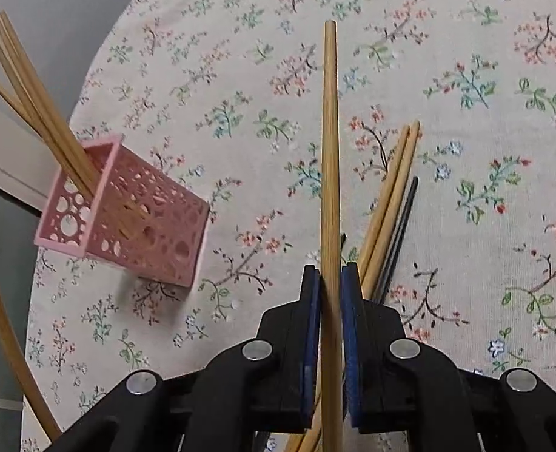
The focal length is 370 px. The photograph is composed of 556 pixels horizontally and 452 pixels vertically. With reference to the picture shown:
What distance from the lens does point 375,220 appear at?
0.217m

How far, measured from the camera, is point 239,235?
267 mm

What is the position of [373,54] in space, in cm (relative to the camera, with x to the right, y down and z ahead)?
(7.2, -13.3, 26.3)

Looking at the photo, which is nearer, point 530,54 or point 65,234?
point 530,54

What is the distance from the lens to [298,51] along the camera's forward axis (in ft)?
0.992

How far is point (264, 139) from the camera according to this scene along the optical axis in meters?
0.286

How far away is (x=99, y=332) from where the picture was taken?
0.307m

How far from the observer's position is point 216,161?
0.303 meters

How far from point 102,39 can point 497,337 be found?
2.417 feet

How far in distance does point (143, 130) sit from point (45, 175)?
17.3 centimetres

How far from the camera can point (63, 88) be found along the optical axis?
1.770 ft

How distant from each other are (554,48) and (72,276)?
1.583 feet

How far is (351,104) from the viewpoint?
0.259m

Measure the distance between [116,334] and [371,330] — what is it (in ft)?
0.898

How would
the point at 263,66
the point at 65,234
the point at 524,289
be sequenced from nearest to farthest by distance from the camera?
the point at 524,289 → the point at 65,234 → the point at 263,66

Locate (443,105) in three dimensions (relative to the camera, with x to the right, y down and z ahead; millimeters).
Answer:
(109, -80, 222)

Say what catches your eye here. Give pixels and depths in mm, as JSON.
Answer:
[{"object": "black chopstick", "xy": [399, 234], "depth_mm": 209}, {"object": "pink perforated holder", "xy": [126, 222], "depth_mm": 219}]

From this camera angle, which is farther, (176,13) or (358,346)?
(176,13)
